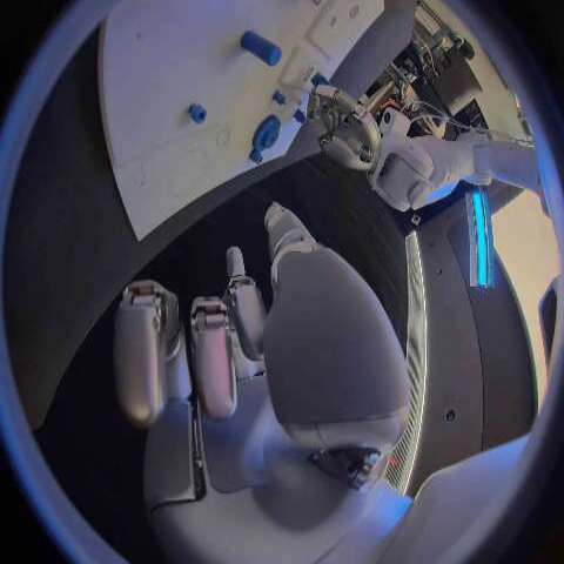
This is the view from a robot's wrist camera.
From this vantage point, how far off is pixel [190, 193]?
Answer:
Around 205 millimeters.
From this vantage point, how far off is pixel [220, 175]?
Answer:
Around 236 millimeters.
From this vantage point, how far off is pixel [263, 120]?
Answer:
Around 208 millimeters.
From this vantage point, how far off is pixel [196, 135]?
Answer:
Around 137 millimeters.
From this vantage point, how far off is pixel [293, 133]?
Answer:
Around 320 millimeters.
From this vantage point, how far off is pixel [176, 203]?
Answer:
Around 193 millimeters.
